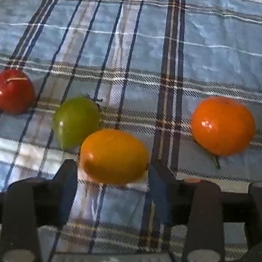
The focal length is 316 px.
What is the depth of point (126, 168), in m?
0.17
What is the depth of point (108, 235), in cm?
16.1
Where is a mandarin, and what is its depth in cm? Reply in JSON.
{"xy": [223, 124], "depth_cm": 17.1}
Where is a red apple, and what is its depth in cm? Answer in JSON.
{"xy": [13, 95], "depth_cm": 20.5}
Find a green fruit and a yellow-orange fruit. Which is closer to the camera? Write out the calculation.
Green fruit: at (76, 120), depth ≈ 18.9 cm
Yellow-orange fruit: at (114, 156), depth ≈ 16.7 cm
Depths: 16.7 < 18.9
Answer: yellow-orange fruit
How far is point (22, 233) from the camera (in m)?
0.06
